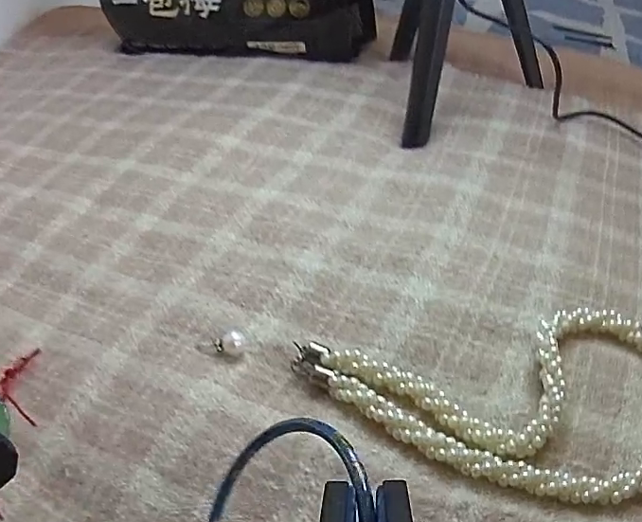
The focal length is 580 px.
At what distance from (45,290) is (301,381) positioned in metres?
0.133

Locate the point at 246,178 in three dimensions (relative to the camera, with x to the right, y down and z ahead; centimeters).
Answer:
(-3.9, -4.4, 30.7)

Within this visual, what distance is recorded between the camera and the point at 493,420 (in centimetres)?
18.6

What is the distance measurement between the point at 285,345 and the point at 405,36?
11.84 inches

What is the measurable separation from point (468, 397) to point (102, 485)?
129 millimetres

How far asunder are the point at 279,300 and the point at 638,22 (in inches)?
25.56

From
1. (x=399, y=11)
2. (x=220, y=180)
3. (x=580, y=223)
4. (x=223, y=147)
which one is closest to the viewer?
(x=580, y=223)

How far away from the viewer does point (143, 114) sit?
0.381m

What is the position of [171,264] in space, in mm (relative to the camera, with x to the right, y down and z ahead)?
(-67, 1, 257)

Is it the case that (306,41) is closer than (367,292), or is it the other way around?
(367,292)

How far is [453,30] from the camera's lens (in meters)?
0.475

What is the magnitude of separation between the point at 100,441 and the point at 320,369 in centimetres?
8.2

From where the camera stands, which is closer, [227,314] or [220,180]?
[227,314]

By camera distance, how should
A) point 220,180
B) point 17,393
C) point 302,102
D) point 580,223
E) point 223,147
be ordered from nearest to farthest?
point 17,393, point 580,223, point 220,180, point 223,147, point 302,102

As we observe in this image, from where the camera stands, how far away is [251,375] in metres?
0.206

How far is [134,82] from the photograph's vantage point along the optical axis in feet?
1.404

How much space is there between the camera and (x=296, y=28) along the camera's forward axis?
0.418 metres

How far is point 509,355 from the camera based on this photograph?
20.6 centimetres

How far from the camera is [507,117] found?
0.351 metres

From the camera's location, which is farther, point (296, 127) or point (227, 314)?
point (296, 127)

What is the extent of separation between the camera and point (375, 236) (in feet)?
0.864

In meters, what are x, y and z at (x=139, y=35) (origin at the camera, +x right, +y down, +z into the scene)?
(-0.160, -0.202, 0.471)

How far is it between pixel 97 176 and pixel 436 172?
0.190 m
